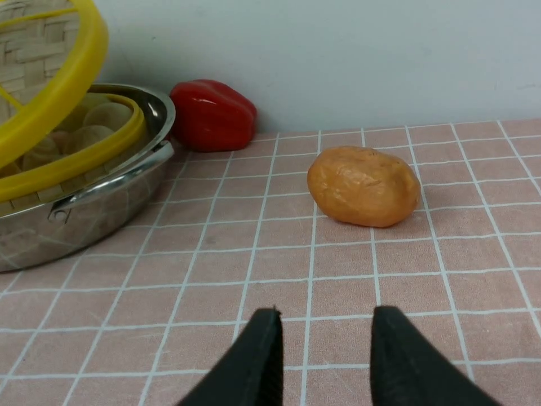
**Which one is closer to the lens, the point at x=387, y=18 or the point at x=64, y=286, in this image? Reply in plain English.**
The point at x=64, y=286 is nearer the lens.

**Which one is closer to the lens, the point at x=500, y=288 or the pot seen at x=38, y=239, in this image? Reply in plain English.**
The point at x=500, y=288 is nearer the lens.

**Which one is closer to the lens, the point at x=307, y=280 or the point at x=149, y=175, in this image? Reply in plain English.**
The point at x=307, y=280 is nearer the lens.

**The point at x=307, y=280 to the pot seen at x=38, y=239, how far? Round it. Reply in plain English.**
It comes to 21 cm.

